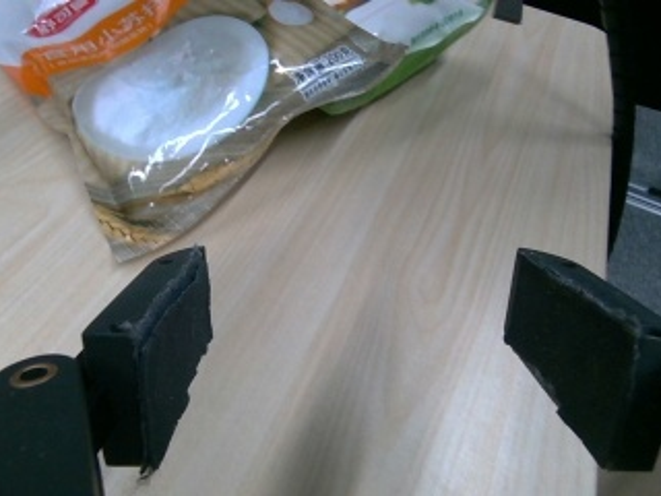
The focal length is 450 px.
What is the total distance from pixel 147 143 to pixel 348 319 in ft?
0.359

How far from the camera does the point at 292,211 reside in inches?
8.01

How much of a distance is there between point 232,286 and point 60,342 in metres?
0.063

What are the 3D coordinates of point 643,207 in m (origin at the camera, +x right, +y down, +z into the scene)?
(0.827, -0.107, 1.197)

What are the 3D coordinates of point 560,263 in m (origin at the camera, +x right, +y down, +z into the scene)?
(0.047, 0.003, 0.092)

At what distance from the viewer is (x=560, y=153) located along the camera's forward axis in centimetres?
25.3

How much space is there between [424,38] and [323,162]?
0.088m

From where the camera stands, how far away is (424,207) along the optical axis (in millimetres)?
215

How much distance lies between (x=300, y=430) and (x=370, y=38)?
0.175 m

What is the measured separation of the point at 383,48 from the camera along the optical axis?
207 millimetres

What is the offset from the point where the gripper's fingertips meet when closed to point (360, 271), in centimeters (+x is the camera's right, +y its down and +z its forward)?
(0.5, 0.2, 7.6)

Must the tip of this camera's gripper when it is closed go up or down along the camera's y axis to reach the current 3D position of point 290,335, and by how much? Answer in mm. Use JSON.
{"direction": "down", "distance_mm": 25}

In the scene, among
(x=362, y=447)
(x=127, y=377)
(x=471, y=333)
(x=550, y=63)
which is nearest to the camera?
(x=127, y=377)

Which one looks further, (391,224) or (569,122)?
(569,122)

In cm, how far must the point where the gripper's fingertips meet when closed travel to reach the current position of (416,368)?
7.0

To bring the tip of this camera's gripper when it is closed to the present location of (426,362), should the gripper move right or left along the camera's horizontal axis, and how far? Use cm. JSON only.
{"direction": "right", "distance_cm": 2.9}

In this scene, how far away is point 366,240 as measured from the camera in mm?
199

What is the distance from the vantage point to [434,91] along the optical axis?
272mm

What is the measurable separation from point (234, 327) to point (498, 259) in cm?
11.9

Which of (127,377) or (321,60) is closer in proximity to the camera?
(127,377)

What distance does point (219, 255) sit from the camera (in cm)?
18.5

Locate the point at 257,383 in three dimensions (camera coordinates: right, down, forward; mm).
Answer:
(-26, 47, 156)

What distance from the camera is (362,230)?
0.664 ft

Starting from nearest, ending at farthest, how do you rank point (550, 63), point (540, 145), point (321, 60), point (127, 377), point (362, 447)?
point (127, 377), point (362, 447), point (321, 60), point (540, 145), point (550, 63)

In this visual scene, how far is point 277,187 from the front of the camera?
0.211 meters

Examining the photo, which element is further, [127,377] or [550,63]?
[550,63]

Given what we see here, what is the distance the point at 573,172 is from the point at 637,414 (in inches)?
8.08
